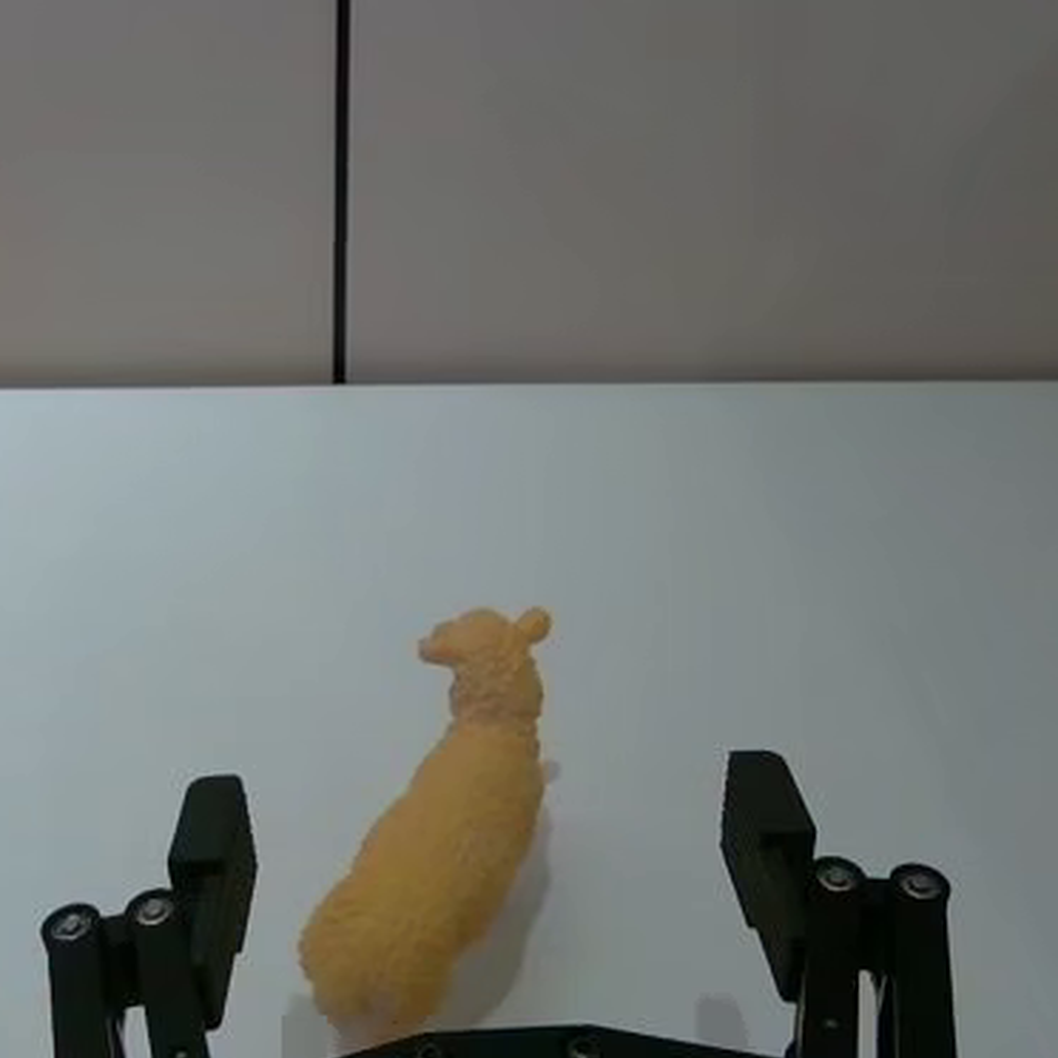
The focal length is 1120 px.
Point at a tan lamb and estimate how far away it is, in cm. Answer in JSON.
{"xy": [422, 880], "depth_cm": 19.3}
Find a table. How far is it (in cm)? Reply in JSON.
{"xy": [974, 590], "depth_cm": 36.2}
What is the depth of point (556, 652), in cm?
32.6
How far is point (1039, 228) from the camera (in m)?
0.427
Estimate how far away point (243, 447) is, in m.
0.380
